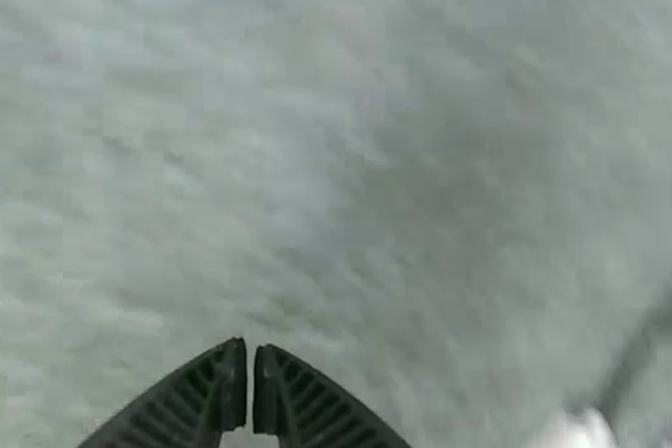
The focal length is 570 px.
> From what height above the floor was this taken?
8.4in
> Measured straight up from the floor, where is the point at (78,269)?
0.0in
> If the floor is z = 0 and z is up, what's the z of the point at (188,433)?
4.7in
